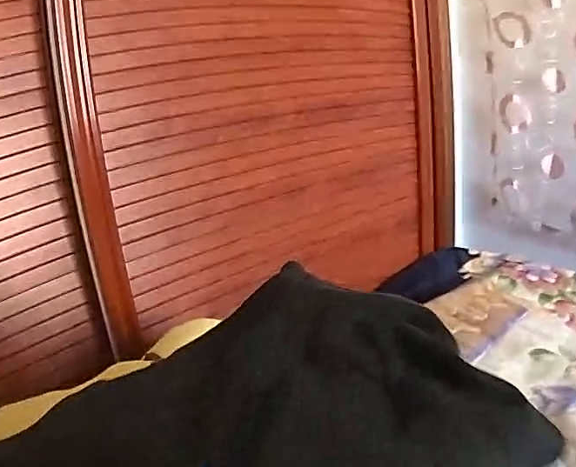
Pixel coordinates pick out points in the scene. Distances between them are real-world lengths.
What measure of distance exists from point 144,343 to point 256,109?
0.36 meters

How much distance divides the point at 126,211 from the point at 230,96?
0.700ft

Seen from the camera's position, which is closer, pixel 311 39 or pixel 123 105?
pixel 123 105

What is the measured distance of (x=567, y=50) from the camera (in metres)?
1.52

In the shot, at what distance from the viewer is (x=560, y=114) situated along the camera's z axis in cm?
160.1

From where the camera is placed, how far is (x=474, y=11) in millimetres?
1729

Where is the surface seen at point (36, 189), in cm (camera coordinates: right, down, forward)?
(-31.1, -6.7, 63.6)

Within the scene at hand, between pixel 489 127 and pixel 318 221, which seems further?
pixel 489 127

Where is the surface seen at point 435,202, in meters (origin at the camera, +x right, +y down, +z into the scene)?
(0.304, -0.071, 1.121)

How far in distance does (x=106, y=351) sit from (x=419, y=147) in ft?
2.24

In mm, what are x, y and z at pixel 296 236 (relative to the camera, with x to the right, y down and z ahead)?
(13, 5, 875)

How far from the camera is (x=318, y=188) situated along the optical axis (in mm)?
889

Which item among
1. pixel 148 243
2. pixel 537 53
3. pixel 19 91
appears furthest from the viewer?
pixel 537 53

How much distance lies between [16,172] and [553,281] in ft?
3.13

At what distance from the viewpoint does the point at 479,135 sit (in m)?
1.85

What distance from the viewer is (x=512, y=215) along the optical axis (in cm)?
182.3

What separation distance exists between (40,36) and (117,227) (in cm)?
26.9

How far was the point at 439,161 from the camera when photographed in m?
1.10

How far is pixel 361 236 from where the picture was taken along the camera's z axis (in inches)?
38.37

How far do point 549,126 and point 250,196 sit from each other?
126.5 centimetres

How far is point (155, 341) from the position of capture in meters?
0.75

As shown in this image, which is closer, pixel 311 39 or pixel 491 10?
pixel 311 39

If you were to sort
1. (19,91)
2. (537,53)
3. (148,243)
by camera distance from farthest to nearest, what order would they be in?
(537,53) > (148,243) > (19,91)
